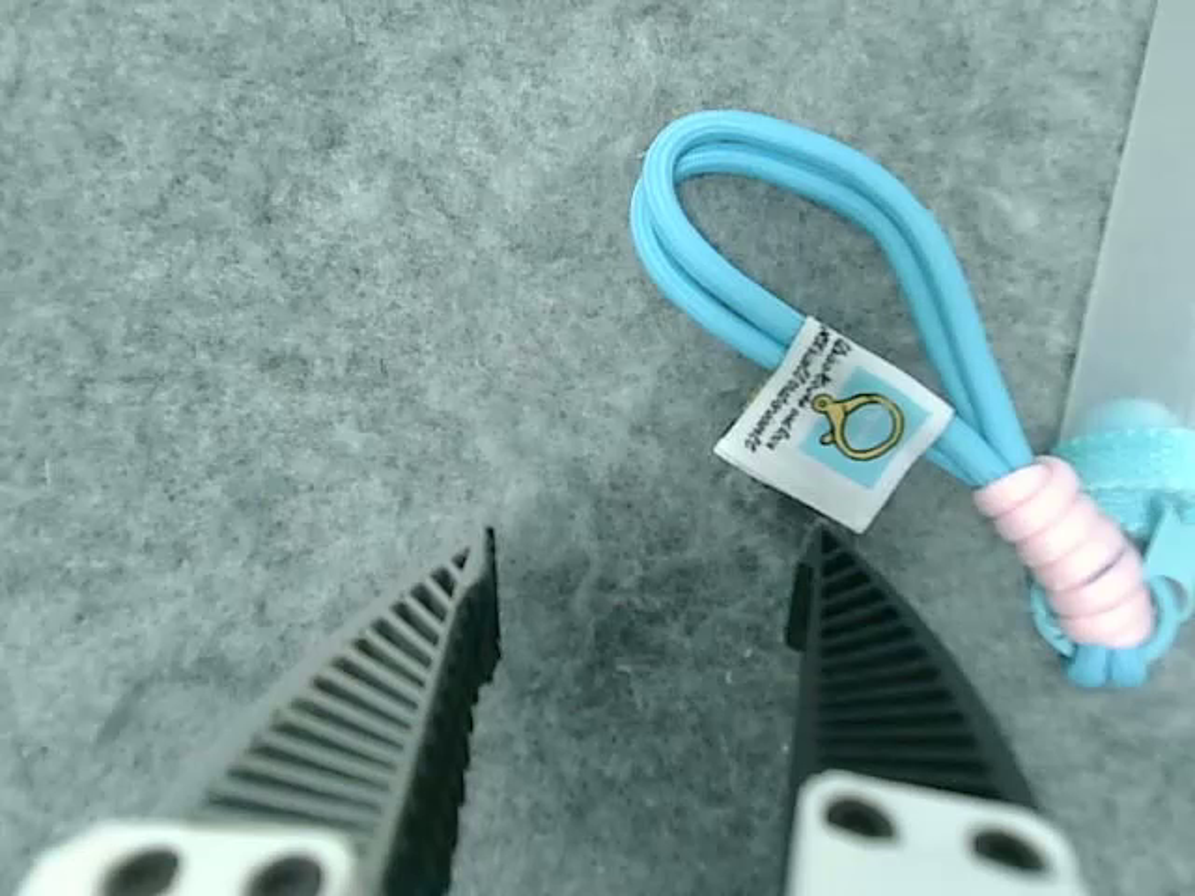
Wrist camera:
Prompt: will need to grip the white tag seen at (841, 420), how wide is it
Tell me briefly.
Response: 3 centimeters

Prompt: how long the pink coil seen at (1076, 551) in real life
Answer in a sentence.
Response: It measures roughly 3 centimeters.

